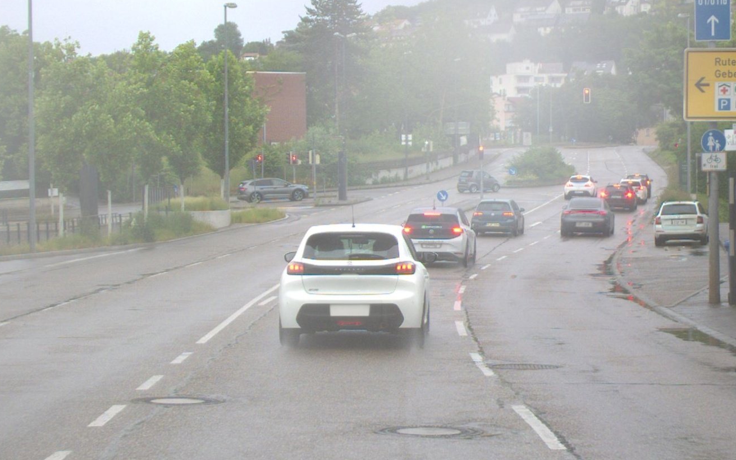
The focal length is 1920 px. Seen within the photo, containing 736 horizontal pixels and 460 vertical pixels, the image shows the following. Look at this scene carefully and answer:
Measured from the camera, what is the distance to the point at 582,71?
1269 inches

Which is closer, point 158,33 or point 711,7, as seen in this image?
point 711,7

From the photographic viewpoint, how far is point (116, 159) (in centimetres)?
6564

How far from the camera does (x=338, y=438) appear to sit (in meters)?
13.3

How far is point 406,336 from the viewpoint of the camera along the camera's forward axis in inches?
859

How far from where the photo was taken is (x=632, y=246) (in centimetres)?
3226

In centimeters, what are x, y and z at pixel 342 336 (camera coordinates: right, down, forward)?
(-29, 118, 2148)

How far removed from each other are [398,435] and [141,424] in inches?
78.7

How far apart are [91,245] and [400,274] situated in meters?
37.7

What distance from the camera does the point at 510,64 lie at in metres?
32.3

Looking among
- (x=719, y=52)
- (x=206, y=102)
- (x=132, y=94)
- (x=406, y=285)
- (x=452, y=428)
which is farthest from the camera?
(x=206, y=102)

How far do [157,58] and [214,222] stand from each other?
875 centimetres

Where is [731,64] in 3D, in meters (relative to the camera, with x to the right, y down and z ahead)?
(6.01, -2.72, 31.78)

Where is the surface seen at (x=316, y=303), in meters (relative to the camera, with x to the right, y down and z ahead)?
(-0.58, 0.81, 21.46)

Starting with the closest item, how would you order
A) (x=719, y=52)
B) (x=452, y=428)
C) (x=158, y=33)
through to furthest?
(x=452, y=428)
(x=719, y=52)
(x=158, y=33)

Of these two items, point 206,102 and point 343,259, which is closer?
point 343,259

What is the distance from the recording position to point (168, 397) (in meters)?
16.3

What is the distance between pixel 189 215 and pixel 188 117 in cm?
360

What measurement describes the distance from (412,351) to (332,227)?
79.9 inches

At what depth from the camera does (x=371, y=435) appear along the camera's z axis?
13671 millimetres

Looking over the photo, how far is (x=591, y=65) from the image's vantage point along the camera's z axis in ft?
105

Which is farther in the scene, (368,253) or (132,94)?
(132,94)

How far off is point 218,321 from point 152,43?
44448mm
